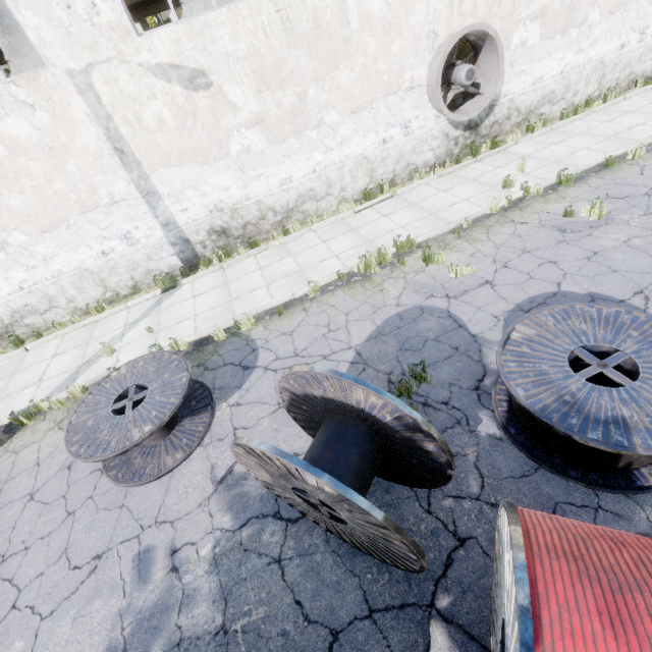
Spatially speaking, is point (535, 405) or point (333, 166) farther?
point (333, 166)

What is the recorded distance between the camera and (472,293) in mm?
6289

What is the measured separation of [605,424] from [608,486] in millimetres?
865

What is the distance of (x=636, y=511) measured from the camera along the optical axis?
3.32 meters

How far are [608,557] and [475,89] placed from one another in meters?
12.0

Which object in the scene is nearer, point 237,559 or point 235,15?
point 237,559

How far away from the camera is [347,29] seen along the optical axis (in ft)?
27.2

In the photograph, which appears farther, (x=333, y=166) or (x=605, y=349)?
(x=333, y=166)

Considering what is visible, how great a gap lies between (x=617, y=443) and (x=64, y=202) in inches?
458

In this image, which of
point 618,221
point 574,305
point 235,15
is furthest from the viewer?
point 235,15

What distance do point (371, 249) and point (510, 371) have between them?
539 cm

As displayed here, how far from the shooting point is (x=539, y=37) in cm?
996

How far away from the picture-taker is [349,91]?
909cm

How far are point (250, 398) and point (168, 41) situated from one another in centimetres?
818

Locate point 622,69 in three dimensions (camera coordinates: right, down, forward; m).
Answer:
(10.49, -9.05, 11.52)

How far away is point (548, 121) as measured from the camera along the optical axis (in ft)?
38.3

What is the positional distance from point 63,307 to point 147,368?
628 centimetres

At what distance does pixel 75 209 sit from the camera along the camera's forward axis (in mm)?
8531

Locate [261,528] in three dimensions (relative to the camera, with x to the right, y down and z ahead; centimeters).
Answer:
(-82, 258, 416)

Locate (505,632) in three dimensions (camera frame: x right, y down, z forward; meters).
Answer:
(1.23, 2.09, 2.23)

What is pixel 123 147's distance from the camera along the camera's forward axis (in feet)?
26.7

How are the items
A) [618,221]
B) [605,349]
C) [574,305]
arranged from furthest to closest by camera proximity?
[618,221], [574,305], [605,349]

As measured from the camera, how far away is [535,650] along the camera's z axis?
4.85 feet
